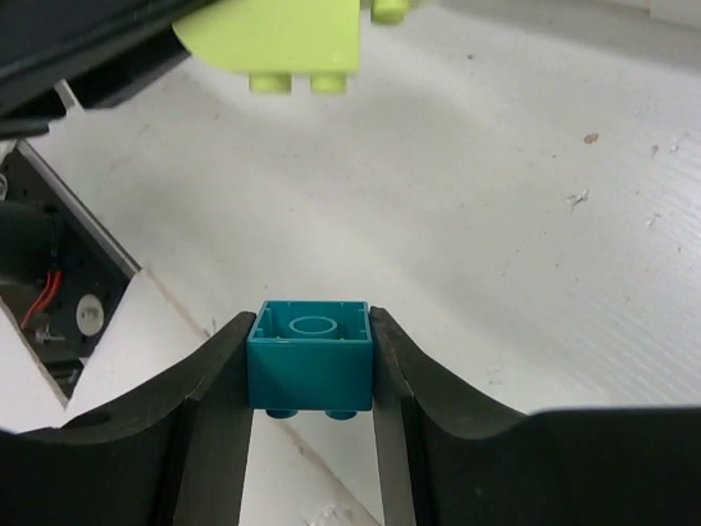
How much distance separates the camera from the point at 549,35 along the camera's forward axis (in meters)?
0.230

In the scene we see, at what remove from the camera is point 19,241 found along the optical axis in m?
0.343

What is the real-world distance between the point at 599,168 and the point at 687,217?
38 mm

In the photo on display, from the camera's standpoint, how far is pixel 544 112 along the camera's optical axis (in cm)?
22.9

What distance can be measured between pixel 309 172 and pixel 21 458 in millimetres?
254

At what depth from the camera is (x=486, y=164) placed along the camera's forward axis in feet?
0.788

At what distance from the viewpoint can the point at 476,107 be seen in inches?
9.59

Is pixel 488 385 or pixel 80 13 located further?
pixel 488 385

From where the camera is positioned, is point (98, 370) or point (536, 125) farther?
point (98, 370)

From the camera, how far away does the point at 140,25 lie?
0.366ft

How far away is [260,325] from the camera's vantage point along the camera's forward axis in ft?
0.447

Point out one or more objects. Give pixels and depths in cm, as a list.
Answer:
- small teal-blue brick (309, 361): 12.4 cm

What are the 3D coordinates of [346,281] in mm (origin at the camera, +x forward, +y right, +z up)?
(271, -2, -10)

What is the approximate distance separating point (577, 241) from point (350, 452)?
0.151 metres

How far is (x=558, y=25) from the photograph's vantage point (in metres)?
0.228

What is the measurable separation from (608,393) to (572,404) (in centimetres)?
1.5

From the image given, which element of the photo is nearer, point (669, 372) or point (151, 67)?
point (151, 67)

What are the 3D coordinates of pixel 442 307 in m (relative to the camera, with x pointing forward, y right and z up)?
(0.246, 0.044, -0.021)
